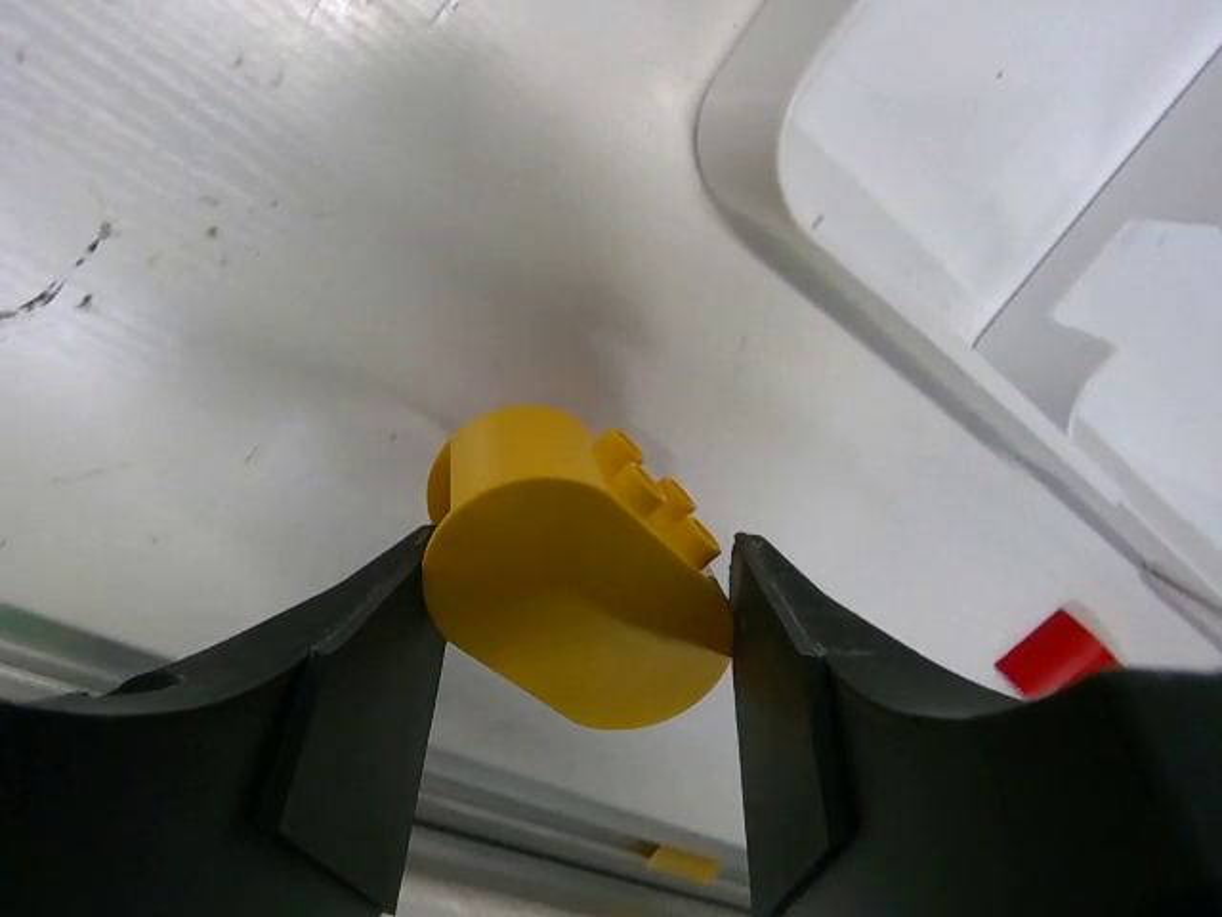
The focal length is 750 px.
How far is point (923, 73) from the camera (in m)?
0.17
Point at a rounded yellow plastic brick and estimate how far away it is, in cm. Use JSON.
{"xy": [556, 575], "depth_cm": 12.4}
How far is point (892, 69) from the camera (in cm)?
16.5
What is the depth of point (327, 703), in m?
0.08
